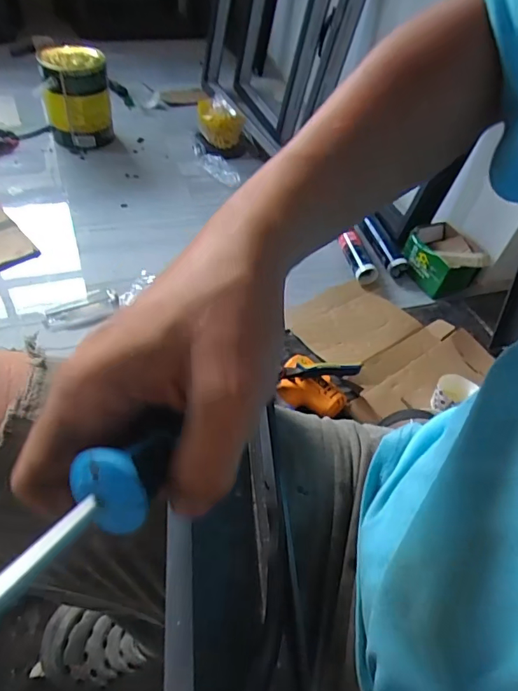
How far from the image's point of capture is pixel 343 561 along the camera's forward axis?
284 millimetres

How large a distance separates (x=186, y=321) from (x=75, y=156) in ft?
4.231

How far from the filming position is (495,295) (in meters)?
1.026

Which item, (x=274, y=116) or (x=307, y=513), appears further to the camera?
(x=274, y=116)

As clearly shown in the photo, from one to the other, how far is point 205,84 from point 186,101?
5.25 inches

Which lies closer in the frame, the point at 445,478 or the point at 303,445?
the point at 445,478

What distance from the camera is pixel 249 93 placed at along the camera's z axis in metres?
1.634

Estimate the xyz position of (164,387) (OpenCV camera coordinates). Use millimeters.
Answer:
(-33, 15, 163)

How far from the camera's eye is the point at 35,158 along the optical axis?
49.15 inches

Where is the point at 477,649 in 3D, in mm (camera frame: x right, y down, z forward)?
(82, 113, 174)

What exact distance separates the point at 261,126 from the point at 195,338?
5.027 feet

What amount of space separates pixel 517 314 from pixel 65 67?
46.89 inches

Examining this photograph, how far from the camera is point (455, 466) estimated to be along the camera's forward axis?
22.2 cm

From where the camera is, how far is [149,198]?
117.0cm

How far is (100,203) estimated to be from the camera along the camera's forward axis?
43.67 inches

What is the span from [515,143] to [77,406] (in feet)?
0.808

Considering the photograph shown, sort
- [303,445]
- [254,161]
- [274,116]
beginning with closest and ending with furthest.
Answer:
[303,445]
[254,161]
[274,116]

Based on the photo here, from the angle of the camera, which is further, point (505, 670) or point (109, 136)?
point (109, 136)

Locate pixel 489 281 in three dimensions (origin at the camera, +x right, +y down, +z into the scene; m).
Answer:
(0.523, -0.145, 1.061)

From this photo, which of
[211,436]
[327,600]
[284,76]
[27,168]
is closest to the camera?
[211,436]

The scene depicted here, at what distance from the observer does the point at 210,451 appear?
0.508ft

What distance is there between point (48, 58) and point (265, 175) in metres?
1.288

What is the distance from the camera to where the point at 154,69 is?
1.600 metres
